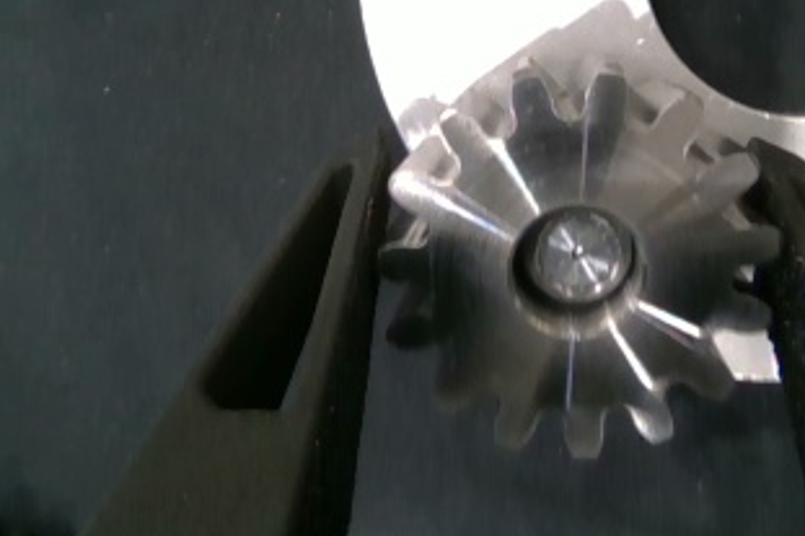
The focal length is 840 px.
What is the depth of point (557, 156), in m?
0.099
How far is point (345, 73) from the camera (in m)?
0.141
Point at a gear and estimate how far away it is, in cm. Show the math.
Location: (578, 249)
Edge pixels: (381, 254), (746, 268)
Apparent size = √((746 - 381)² + (268 - 254)²) = 365 px
Real size ≈ 4.4 cm
Depth = focal length × real size / apparent size = 840 × 4.4 / 365 = 10.1 cm
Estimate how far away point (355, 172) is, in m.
0.111
